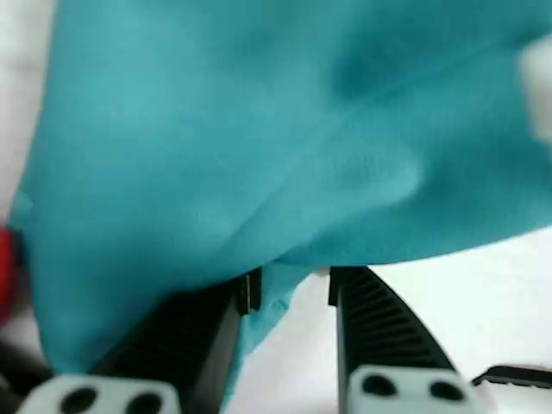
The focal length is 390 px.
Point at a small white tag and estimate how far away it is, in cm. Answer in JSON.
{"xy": [537, 55], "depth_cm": 10.0}
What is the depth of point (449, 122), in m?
0.106
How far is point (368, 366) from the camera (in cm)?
7.9
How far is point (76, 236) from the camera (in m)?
0.107
